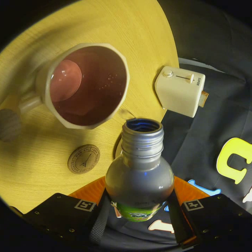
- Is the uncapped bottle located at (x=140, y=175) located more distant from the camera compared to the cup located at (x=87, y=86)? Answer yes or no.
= No.
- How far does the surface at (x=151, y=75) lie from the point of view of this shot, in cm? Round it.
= 33
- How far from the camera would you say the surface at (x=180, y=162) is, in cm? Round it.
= 53
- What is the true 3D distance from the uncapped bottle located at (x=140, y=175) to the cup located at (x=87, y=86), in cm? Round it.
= 14
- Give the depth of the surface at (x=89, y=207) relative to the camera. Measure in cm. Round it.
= 6
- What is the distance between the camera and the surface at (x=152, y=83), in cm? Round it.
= 36
